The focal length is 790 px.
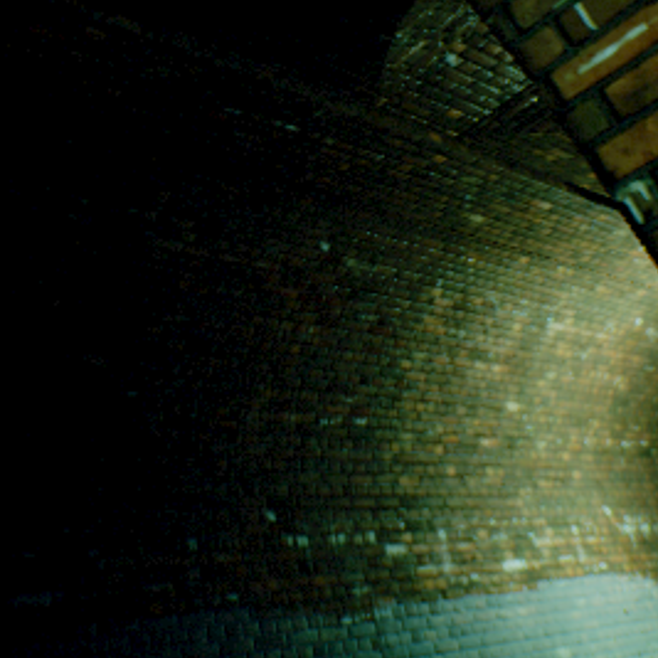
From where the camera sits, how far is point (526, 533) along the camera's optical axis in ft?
29.5

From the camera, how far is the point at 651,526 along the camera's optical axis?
10.8 m

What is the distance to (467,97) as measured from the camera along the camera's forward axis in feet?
17.4

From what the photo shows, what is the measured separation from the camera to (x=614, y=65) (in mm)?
1533

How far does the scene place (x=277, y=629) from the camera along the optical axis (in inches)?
250

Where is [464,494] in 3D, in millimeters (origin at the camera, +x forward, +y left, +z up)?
(8471, -1180, -1430)

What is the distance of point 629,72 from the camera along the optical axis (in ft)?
4.97

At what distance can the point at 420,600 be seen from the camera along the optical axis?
7.55 meters

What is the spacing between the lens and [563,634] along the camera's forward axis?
345 inches

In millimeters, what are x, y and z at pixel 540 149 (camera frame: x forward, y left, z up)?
(6057, -1515, 1393)

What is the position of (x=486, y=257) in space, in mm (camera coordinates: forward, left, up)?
(7669, -1377, 753)

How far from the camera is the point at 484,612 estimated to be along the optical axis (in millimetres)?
8080
